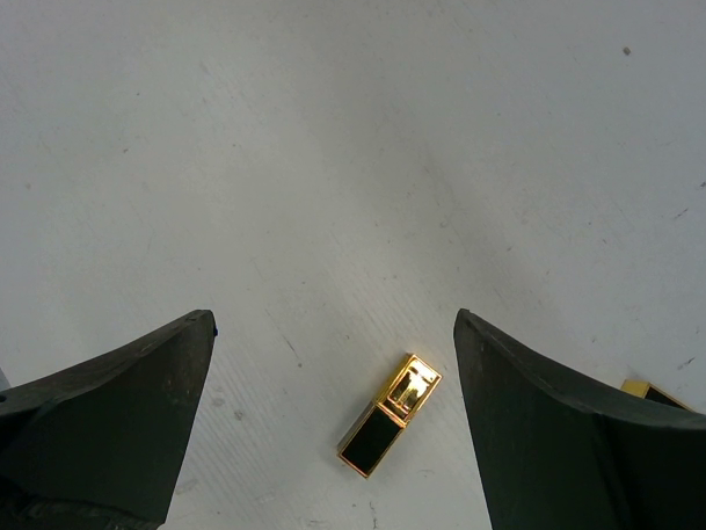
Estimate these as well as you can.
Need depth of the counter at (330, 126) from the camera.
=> 31.4 cm
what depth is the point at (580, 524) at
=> 7.2 cm
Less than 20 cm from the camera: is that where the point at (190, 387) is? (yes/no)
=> Yes
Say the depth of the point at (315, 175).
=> 30.8 cm
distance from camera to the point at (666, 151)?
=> 32.5 cm
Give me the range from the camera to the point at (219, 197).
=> 30.2 cm
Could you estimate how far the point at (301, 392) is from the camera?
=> 28.4 cm
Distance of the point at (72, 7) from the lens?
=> 31.9 cm
